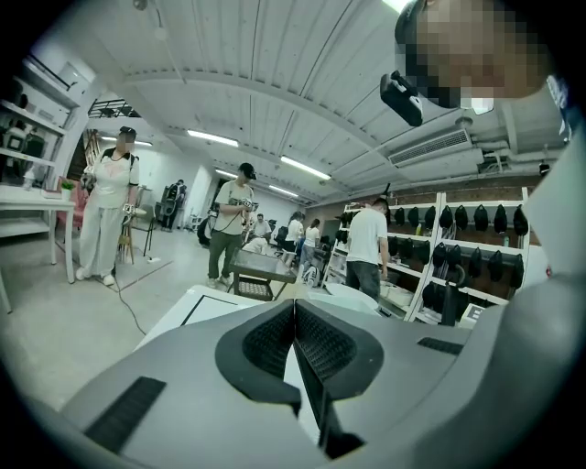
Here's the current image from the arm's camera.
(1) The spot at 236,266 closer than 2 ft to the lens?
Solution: No.
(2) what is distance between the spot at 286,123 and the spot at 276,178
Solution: 10.5 ft.
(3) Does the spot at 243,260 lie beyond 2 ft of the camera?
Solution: Yes.
